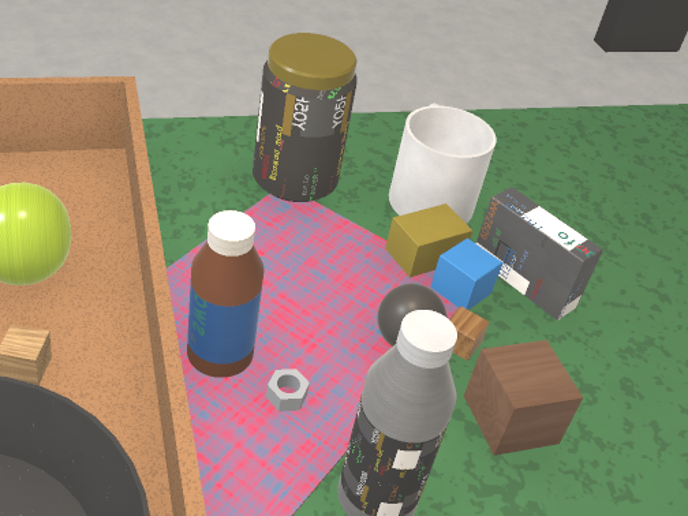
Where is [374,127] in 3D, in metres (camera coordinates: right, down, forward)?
(0.032, -0.136, 0.875)

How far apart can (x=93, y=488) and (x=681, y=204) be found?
62.9 centimetres

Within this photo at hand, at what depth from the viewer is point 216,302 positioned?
551mm

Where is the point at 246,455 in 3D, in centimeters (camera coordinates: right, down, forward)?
(-6.4, 12.9, 55.8)

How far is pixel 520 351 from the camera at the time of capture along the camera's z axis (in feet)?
1.957

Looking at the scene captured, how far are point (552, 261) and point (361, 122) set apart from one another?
28.7 cm

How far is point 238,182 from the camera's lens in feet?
2.533

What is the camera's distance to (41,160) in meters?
0.747

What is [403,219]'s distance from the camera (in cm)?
70.7

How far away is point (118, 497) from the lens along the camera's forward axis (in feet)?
1.598

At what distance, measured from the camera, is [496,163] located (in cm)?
85.9

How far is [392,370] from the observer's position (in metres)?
0.461

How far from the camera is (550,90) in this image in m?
2.395

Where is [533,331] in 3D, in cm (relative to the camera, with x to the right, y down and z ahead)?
(15.1, 5.8, 68.8)
